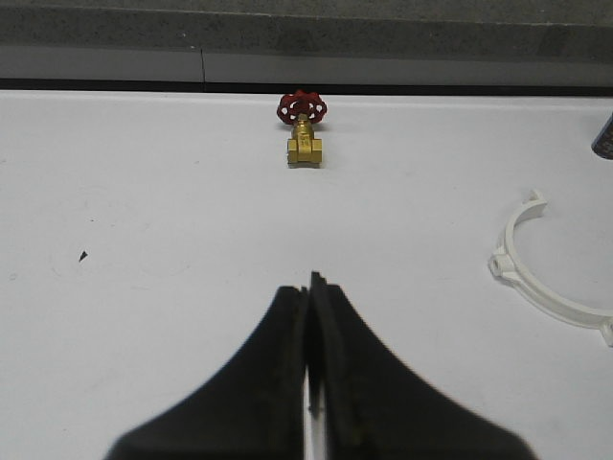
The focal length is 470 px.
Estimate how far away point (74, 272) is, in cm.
37.5
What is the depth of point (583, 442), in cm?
31.2
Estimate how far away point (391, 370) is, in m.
0.08
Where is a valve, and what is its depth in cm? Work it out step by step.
Location: (301, 109)
Edges: (299, 165), (302, 91)
Apparent size = √((302 - 299)² + (165 - 91)²) = 74 px
Physical size ≈ 7.5 cm
Depth = focal length × physical size / apparent size = 470 × 7.5 / 74 = 47.6 cm
